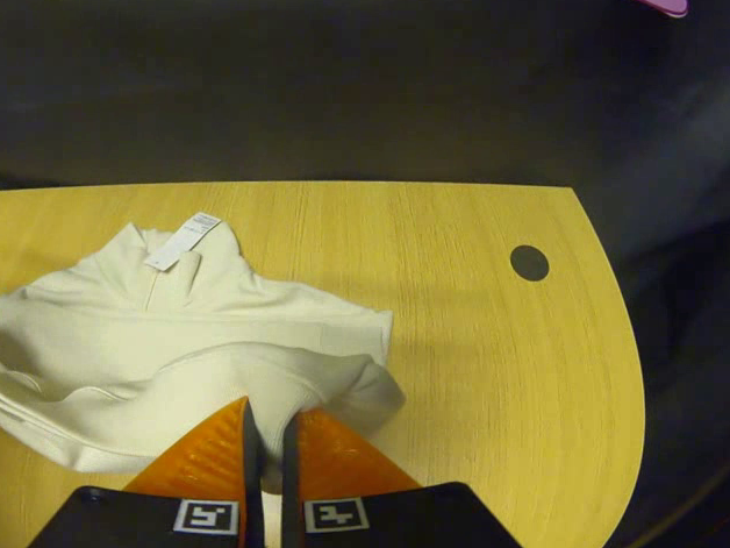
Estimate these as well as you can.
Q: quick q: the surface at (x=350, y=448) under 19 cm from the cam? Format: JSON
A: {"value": true}
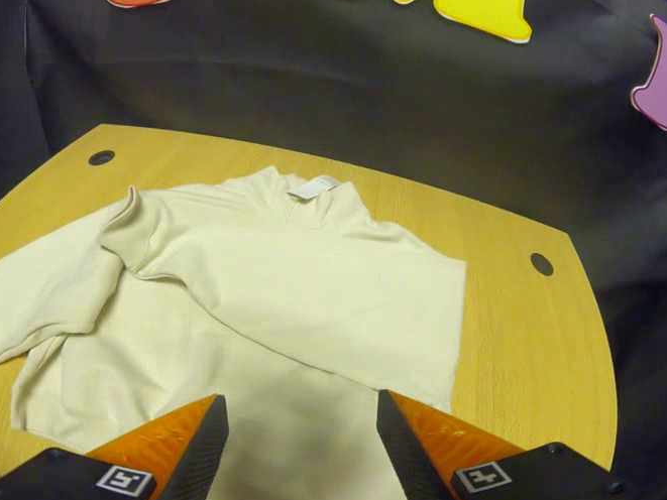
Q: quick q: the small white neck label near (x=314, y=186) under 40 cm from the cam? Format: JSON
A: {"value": false}
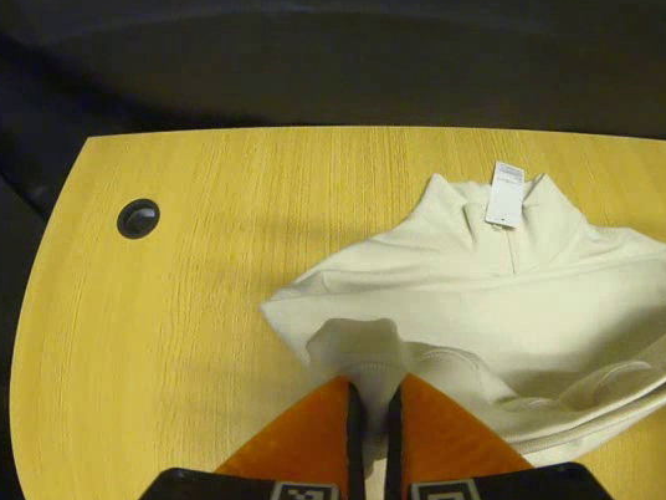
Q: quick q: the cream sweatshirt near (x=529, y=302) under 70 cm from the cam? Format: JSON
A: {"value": true}
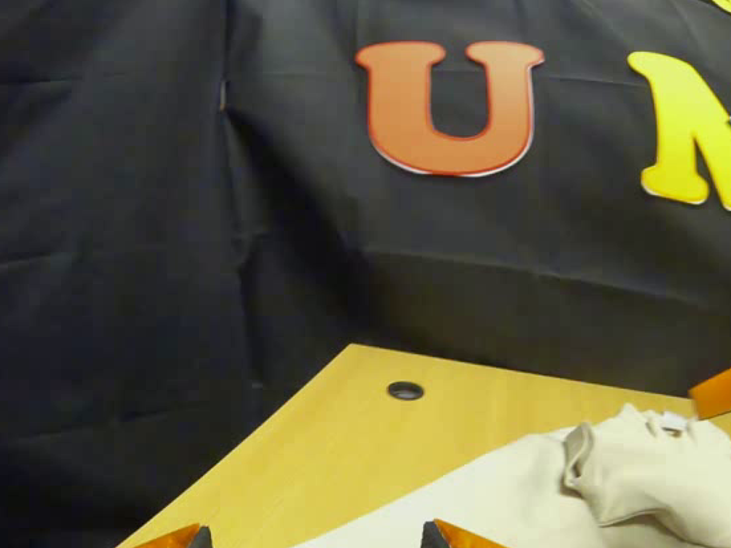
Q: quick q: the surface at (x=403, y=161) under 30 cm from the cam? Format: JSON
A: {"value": false}
